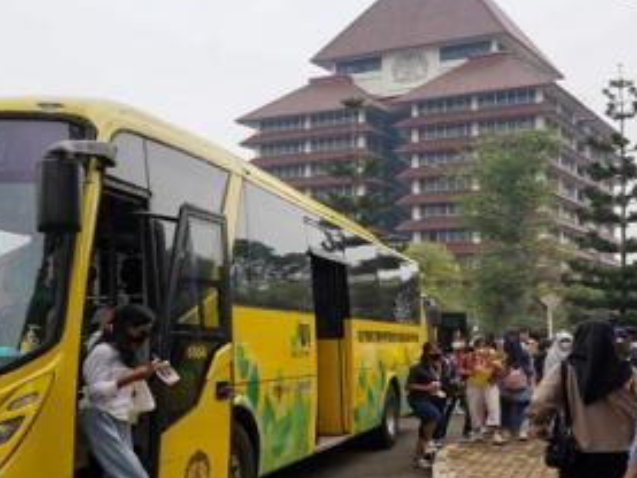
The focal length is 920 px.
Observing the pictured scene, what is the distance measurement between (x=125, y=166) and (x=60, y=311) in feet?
4.42

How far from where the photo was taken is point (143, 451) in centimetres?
550

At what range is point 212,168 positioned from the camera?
7.16 m

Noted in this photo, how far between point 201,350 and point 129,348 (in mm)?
1132

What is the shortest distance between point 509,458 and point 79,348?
7.09 metres

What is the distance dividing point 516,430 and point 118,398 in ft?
30.4

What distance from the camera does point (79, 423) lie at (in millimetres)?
5081

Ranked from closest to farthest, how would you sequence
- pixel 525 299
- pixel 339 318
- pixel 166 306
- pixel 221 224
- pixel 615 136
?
pixel 166 306 → pixel 221 224 → pixel 339 318 → pixel 615 136 → pixel 525 299

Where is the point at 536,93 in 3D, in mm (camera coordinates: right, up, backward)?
(18812, 12528, -80203)

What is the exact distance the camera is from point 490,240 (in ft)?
168

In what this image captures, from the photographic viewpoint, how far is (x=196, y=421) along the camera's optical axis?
20.0 ft

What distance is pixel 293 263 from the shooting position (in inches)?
351

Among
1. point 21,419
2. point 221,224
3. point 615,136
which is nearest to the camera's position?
point 21,419

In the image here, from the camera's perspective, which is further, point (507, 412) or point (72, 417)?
point (507, 412)

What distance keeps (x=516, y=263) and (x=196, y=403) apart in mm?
45412

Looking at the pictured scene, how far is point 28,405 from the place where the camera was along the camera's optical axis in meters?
4.48

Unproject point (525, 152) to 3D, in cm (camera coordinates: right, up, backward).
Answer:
(1116, 462, -5002)

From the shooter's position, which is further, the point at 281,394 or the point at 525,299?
the point at 525,299

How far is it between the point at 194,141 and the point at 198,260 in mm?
1050

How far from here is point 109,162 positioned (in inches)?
198

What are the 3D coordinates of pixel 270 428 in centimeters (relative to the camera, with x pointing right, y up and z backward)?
(-41, -162, -775)

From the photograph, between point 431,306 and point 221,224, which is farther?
point 431,306

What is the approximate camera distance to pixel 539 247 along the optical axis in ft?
164
